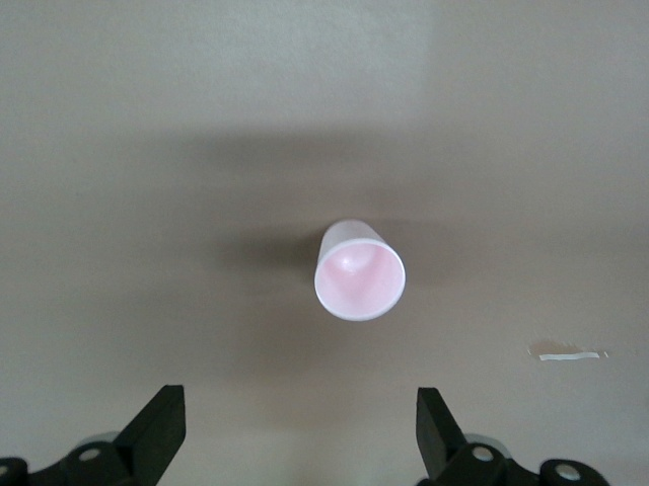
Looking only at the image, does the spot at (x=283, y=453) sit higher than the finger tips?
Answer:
No
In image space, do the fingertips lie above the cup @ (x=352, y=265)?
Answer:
No
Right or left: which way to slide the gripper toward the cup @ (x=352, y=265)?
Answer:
Right
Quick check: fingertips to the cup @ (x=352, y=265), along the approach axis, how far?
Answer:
0.246 meters
